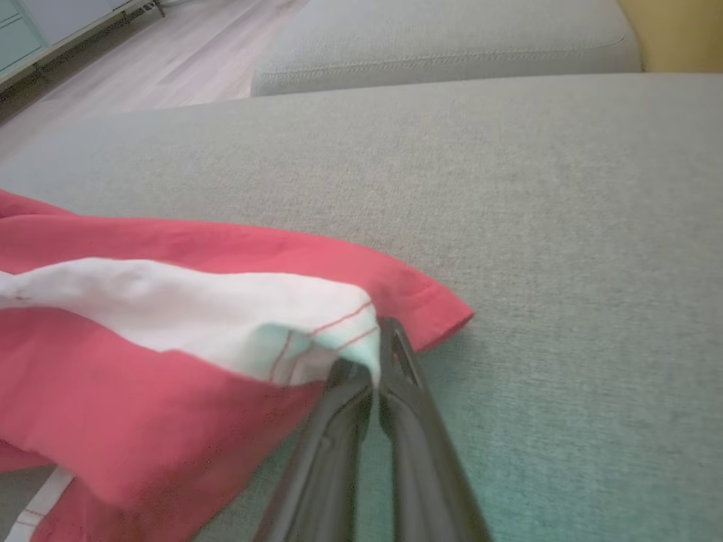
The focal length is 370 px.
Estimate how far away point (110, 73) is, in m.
1.826
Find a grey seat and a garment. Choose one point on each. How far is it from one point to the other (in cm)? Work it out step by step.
Grey seat: pixel (352, 44), depth ≈ 50.9 cm
Garment: pixel (118, 345), depth ≈ 14.1 cm
Offset in the image plane ≈ 38.2 cm
Depth offset = 50.9 - 14.1 = 36.8 cm
Straight-line distance = √(offset in the image plane² + depth offset²) = √(38.2² + 36.8²) = 53.0 cm
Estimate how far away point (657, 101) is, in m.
0.255
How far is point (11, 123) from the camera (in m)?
1.631
